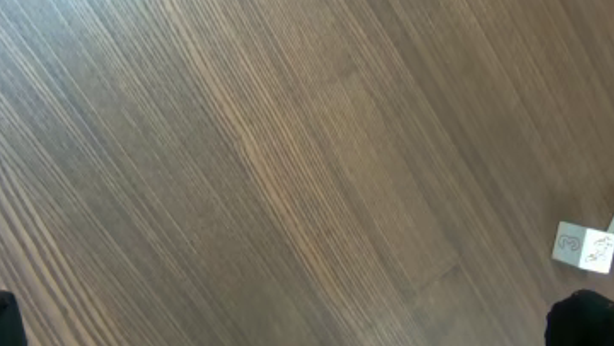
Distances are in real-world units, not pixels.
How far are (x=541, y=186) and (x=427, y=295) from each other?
0.126 metres

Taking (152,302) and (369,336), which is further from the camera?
(369,336)

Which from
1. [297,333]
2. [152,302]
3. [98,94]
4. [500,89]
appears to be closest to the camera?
[98,94]

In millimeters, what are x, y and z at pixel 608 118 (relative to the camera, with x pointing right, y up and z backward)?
(246, 45, -453)

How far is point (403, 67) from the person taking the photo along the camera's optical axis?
0.391 meters

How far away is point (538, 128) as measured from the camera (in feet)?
1.417

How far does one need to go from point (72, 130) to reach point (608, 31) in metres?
0.414

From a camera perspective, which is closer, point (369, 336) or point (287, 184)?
point (287, 184)

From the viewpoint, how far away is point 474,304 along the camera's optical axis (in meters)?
0.427

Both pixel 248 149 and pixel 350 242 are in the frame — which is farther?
pixel 350 242

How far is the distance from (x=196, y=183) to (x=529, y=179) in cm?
25.5

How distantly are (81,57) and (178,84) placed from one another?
59 mm

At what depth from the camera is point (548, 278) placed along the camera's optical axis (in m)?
0.447

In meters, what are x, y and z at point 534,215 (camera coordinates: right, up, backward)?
(0.177, -0.032, -0.438)

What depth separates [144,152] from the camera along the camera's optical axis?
0.341 m

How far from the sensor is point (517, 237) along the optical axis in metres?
0.435

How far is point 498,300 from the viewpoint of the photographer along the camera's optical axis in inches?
17.10

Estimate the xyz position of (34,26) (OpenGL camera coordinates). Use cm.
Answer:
(-16.0, 8.6, -31.5)

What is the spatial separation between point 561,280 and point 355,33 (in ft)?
0.851

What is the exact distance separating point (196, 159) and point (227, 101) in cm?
4.2

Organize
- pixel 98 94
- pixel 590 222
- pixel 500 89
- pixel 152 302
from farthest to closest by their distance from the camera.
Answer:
pixel 590 222, pixel 500 89, pixel 152 302, pixel 98 94

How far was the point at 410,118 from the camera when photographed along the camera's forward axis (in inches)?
15.61

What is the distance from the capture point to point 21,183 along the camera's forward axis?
321 mm
